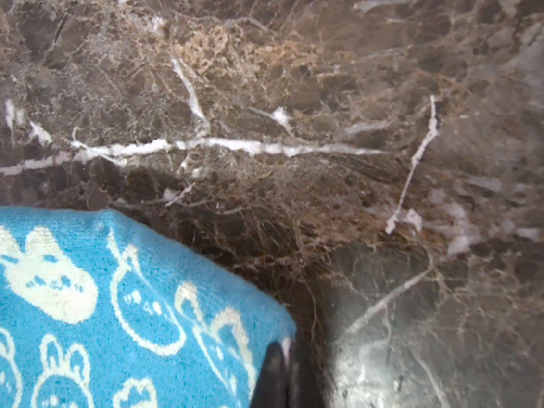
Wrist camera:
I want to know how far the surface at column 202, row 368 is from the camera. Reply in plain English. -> Roughly 16.6cm.
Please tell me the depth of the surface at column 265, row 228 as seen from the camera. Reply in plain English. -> It's about 15.6cm away.
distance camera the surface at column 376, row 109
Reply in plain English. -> It's about 13.2cm away.
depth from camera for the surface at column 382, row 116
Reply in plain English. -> That's 13.2cm.
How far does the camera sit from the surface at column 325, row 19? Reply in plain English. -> Somewhere near 13.4cm.
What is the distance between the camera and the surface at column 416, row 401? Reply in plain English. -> Looks like 14.2cm.
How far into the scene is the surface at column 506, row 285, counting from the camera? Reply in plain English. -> 12.5cm from the camera.
